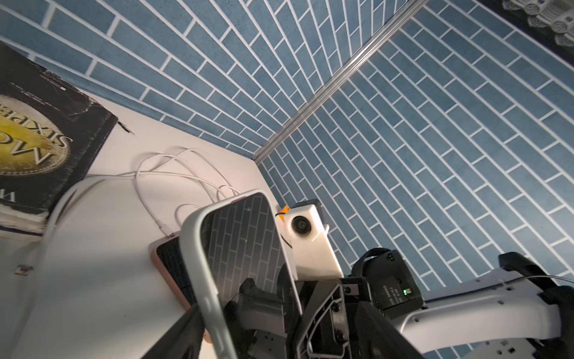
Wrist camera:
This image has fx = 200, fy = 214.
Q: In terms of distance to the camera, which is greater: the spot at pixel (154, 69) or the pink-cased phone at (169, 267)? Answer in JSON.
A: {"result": "spot at pixel (154, 69)"}
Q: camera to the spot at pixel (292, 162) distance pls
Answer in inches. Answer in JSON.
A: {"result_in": 31.6}
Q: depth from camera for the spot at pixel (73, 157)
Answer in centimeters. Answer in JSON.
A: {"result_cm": 23.9}
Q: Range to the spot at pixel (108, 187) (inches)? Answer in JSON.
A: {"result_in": 11.1}
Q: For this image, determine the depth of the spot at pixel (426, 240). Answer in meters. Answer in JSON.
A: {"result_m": 0.601}
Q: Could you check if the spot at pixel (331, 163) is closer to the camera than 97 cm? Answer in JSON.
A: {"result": true}
